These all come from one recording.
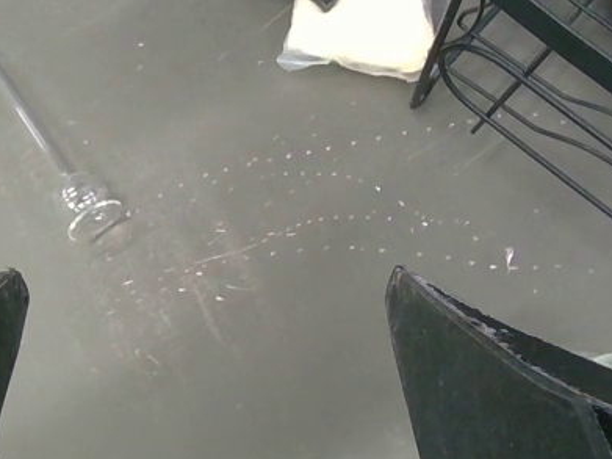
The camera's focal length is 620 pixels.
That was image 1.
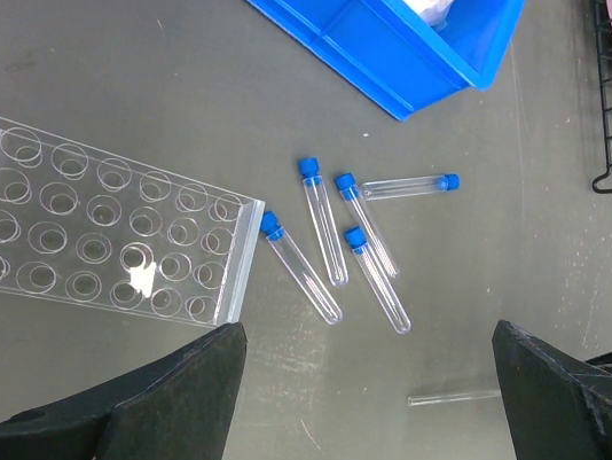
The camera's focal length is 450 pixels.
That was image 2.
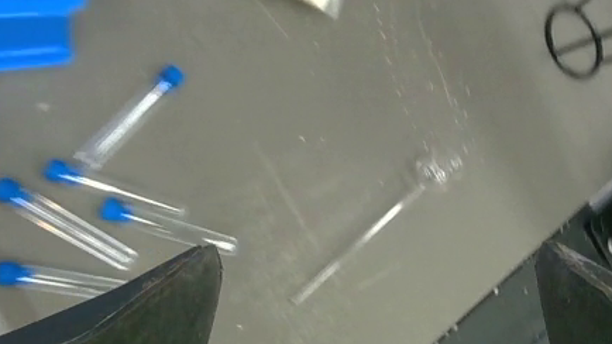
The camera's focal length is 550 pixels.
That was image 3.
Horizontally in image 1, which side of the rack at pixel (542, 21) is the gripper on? Left
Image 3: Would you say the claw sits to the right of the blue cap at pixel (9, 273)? Yep
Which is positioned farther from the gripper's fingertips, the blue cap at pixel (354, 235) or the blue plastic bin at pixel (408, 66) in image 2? The blue plastic bin
